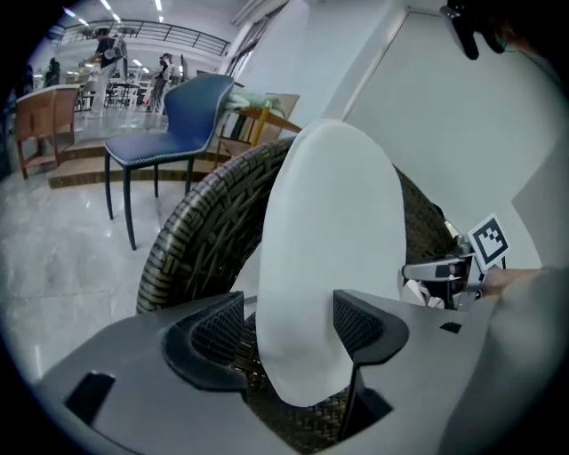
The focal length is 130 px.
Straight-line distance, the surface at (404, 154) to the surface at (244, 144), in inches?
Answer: About 43.7 inches.
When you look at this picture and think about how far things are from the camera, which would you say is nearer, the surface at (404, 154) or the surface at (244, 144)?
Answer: I'd say the surface at (404, 154).
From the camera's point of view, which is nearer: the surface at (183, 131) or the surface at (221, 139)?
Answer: the surface at (183, 131)
